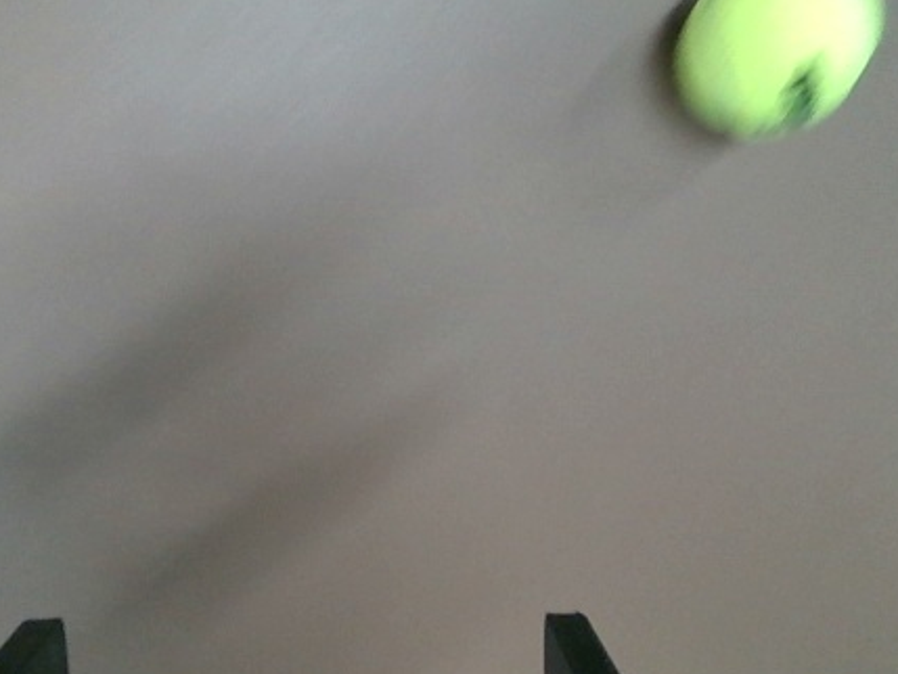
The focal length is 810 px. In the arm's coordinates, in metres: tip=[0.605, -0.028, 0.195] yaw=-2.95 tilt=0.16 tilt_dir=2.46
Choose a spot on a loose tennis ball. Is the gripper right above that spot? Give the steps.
Loose tennis ball: pixel (779, 36)
Spot straight below the gripper: (283, 366)
Error right in the image ≈ 0.182 m
Error up in the image ≈ 0.132 m
Image right, in the arm's axes = (cos(yaw), sin(yaw)) = (cos(-2.95), sin(-2.95)) = (-0.982, -0.190)
Image up, in the arm's axes = (-sin(yaw), cos(yaw)) = (0.190, -0.982)
Move = error right × image right + error up × image up = 0.182 × (-0.982, -0.190) + 0.132 × (0.190, -0.982) = (-0.154, -0.164) m
Target = tip + move = (0.605, -0.028) + (-0.154, -0.164) = (0.451, -0.192) m
Length of the move = √((-0.154)² + (-0.164)²) = 0.225 m
Lined up (within 0.02 m)? 0.225 ≥ 0.02, so no
